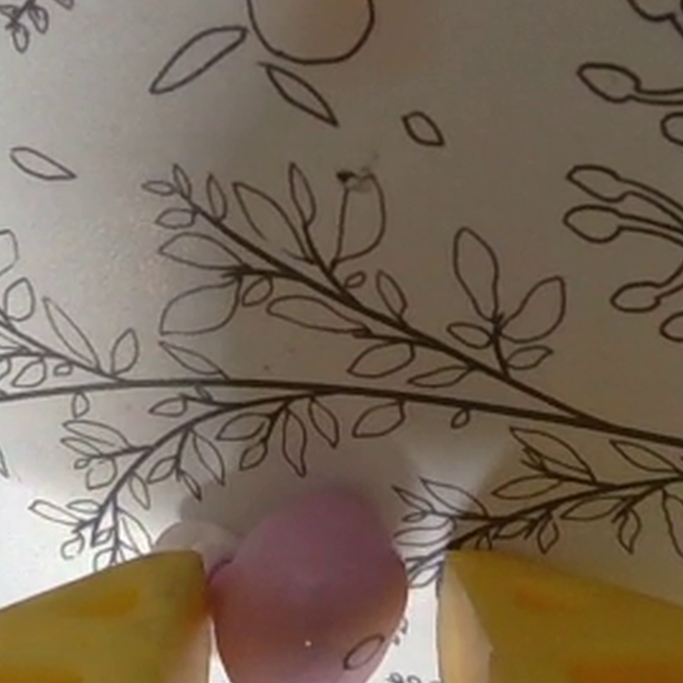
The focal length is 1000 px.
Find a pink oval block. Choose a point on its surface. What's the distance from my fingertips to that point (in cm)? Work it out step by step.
Where the fingertips would meet: pixel (323, 592), depth ≈ 9.3 cm
Pink oval block: pixel (312, 589), depth ≈ 8.5 cm
Forward = object depth - fingertip depth = 8.5 - 9.3 = -0.8 cm
Right of the fingertips ≈ -0.1 cm
Down from the fingertips ≈ -0.3 cm
Straight-line distance = √(forward² + right² + down²) = √((-0.8)² + (-0.1)² + (-0.3)²) = 0.9 cm
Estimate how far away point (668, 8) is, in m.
0.062
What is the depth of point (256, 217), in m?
0.079
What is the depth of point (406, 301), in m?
0.078
